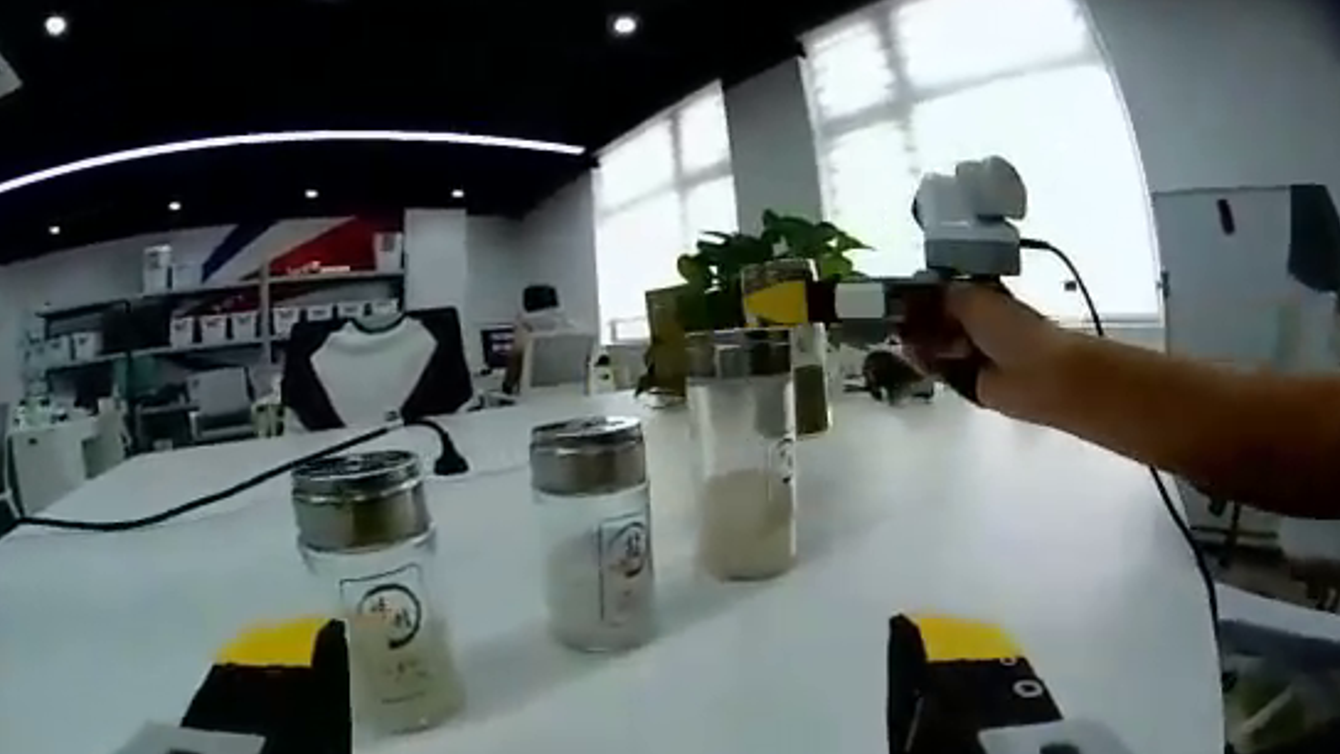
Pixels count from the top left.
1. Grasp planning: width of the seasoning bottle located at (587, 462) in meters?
Approximately 0.041 m
